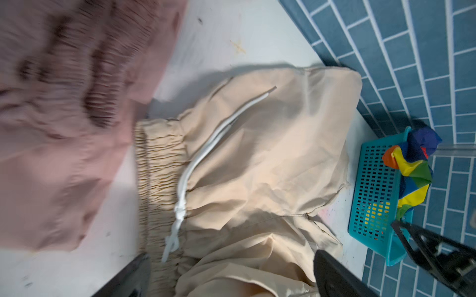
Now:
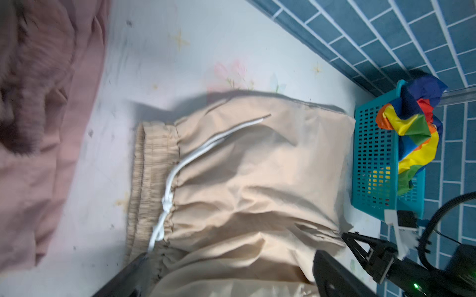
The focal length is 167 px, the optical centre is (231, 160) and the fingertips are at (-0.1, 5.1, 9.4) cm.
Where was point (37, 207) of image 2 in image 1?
[87, 184]
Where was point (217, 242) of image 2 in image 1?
[229, 244]
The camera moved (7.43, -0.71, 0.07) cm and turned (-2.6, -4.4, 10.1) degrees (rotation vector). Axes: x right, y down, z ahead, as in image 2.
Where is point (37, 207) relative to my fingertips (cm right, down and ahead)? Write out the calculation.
In image 1: (87, 184)
Lens distortion: small
With the camera's turn undone = (87, 184) rotated by (2.6, 4.4, -10.1) degrees = (114, 197)
Parallax in x = 114 - 37 = 77 px
Pixels from centre = 114 - 231 = -117 px
Depth = (focal length * move right - pixels from centre * move ahead) / parallax = (167 * 7.43 - (-117) * 0.07) / 77 = (1240.81 - (-8.19)) / 77 = 1249 / 77 = 16.2 cm
Right of the camera ≈ -19.0 cm
Down from the camera ≈ 4.2 cm
From the fingertips = (right, down, depth) - fingertips = (-19.0, 4.2, 16.2) - (-0.1, 5.1, 9.4) = (-18.9, -0.9, 6.8) cm
Between the fingers? no
